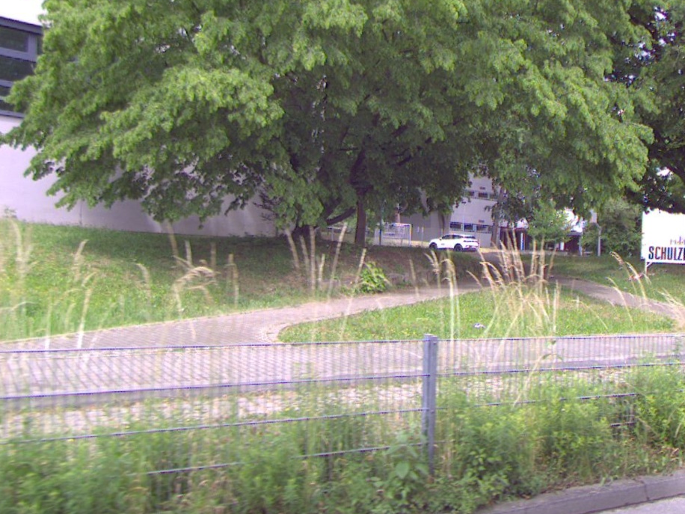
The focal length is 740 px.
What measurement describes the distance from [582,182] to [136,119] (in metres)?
9.26

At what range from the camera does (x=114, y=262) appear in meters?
14.2

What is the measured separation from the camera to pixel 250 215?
27.5m

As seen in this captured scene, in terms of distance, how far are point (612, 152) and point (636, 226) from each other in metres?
48.4

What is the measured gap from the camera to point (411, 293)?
14475mm

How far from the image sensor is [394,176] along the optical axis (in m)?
23.6

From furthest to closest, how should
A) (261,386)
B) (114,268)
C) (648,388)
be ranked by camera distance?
(114,268), (261,386), (648,388)

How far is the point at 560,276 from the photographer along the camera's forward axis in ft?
63.0

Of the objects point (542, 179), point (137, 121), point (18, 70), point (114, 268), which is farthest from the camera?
point (18, 70)

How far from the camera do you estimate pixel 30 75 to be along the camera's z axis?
18.7 metres

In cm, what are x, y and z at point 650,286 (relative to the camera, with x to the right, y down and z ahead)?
(785, 74, 1836)

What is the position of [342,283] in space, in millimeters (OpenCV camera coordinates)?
(26, 537, 15820)

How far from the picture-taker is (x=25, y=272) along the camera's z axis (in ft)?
42.2

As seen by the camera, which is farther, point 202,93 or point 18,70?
point 18,70

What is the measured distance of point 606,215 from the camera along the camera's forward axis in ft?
196

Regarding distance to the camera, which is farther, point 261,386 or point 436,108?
point 436,108

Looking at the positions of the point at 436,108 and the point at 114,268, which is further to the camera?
the point at 436,108

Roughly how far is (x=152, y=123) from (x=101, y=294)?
2959mm

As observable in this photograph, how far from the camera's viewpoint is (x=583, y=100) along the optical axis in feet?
50.1

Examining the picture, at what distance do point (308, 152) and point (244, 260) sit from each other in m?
2.60

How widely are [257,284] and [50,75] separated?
19.4 ft

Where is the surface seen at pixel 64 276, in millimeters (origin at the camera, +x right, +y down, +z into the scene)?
(-4833, 329, 13149)

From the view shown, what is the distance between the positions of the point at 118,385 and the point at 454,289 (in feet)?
31.1
